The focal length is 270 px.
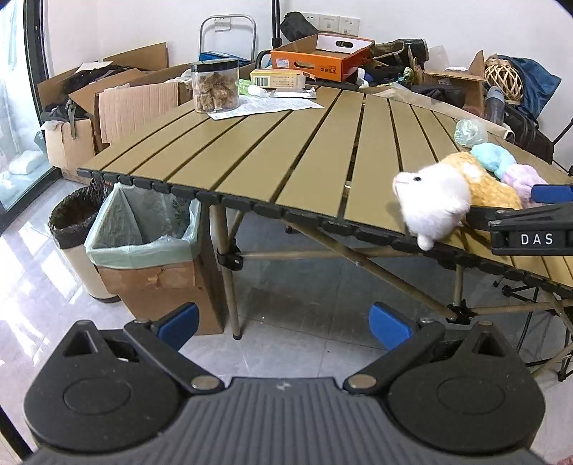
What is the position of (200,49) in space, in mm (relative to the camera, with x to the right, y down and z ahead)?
(-432, -962, 1052)

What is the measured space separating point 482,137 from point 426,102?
0.956ft

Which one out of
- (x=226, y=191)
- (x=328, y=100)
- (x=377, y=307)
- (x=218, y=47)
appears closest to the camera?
(x=377, y=307)

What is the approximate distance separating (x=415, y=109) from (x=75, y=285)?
3.789 ft

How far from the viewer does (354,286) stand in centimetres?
77.6

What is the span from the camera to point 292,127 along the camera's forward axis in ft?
1.192

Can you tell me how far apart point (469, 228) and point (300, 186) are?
17.4 cm

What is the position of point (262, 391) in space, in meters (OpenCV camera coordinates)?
(-0.005, 0.036, 0.056)

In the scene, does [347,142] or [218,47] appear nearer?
[347,142]

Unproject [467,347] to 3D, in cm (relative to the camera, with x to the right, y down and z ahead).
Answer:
(5.8, 3.5, 6.6)

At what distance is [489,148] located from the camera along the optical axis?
0.306 meters

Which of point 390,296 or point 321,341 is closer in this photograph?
point 321,341

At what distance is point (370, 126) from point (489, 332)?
0.394 m

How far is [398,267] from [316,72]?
0.655m

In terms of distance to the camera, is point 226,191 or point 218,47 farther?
point 218,47

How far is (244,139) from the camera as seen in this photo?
328 mm

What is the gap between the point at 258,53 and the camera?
1.004m

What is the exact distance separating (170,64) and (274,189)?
1.428 meters

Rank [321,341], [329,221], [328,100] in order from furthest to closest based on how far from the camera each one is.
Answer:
[321,341]
[328,100]
[329,221]

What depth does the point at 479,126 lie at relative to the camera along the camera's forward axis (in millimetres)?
343

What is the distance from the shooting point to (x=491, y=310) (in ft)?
1.086

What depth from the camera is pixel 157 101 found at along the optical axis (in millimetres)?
664

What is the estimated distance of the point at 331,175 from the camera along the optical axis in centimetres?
26.8
